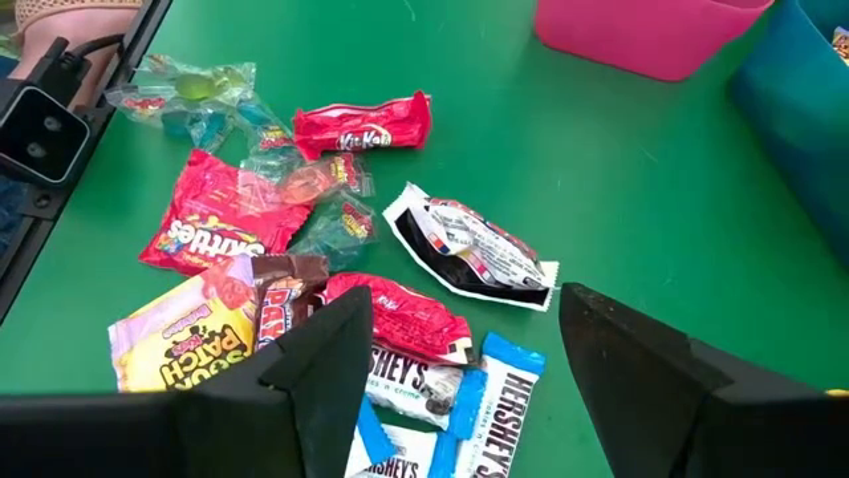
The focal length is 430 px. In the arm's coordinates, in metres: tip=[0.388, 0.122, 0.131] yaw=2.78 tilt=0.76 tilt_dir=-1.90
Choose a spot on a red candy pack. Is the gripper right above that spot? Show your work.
Red candy pack: at (222, 223)
Spot straight below the gripper: (451, 365)
Error right in the picture ≈ -0.129 m
Error up in the picture ≈ 0.077 m
Picture right, in the arm's axes = (cos(yaw), sin(yaw)) = (cos(2.78), sin(2.78)) = (-0.935, 0.354)
Picture up, in the arm's axes = (-sin(yaw), cos(yaw)) = (-0.354, -0.935)
Move = error right × picture right + error up × picture up = -0.129 × (-0.935, 0.354) + 0.077 × (-0.354, -0.935) = (0.093, -0.118) m
Goal = tip + move = (0.388, 0.122) + (0.093, -0.118) = (0.481, 0.004) m
Distance to move = √(0.093² + (-0.118)²) = 0.150 m
Lined up (within 0.02 m)? 0.150 ≥ 0.02, so no
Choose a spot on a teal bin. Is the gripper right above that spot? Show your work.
Teal bin: at (791, 79)
Spot straight below the gripper: (451, 365)
Error right in the picture ≈ 0.193 m
Error up in the picture ≈ 0.151 m
Picture right, in the arm's axes = (cos(yaw), sin(yaw)) = (cos(2.78), sin(2.78)) = (-0.935, 0.354)
Picture up, in the arm's axes = (-sin(yaw), cos(yaw)) = (-0.354, -0.935)
Move = error right × picture right + error up × picture up = 0.193 × (-0.935, 0.354) + 0.151 × (-0.354, -0.935) = (-0.234, -0.073) m
Goal = tip + move = (0.388, 0.122) + (-0.234, -0.073) = (0.154, 0.049) m
Distance to move = √((-0.234)² + (-0.073)²) = 0.245 m
Lined up (within 0.02 m)? 0.245 ≥ 0.02, so no
